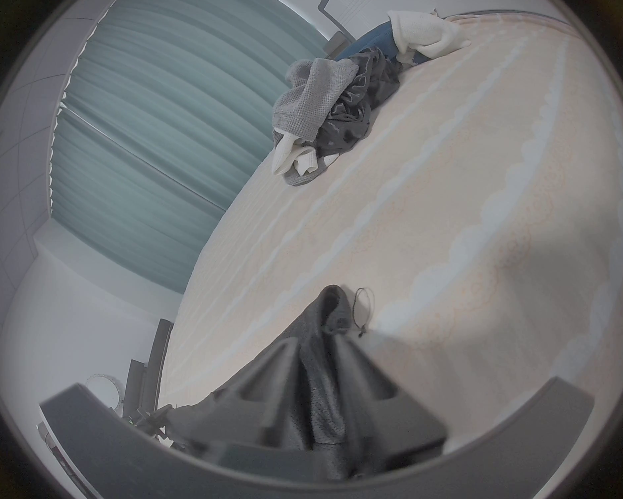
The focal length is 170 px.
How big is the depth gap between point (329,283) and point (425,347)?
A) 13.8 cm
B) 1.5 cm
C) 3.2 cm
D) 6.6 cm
D
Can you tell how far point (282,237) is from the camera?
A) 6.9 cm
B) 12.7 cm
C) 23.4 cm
C
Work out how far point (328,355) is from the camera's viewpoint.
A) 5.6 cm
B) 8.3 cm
B
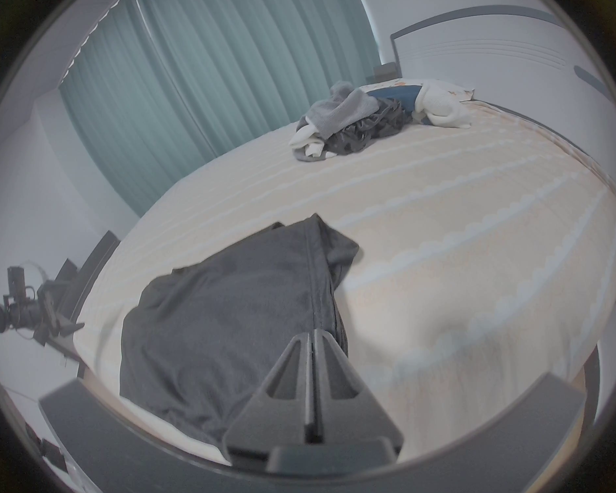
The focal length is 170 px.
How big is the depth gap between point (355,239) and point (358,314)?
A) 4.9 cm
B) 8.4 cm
A
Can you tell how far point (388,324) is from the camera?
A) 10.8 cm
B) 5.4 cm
A
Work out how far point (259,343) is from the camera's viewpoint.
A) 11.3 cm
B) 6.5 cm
A
